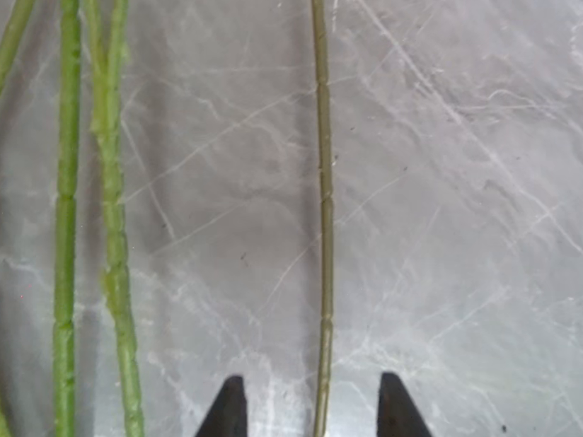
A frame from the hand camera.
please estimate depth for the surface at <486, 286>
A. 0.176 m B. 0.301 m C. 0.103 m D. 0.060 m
A
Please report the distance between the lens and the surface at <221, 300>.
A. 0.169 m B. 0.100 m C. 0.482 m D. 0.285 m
A
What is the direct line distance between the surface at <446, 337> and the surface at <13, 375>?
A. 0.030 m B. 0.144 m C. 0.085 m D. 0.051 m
B
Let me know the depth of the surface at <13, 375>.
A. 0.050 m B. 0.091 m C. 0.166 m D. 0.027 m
C
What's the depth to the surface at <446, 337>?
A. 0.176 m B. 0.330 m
A
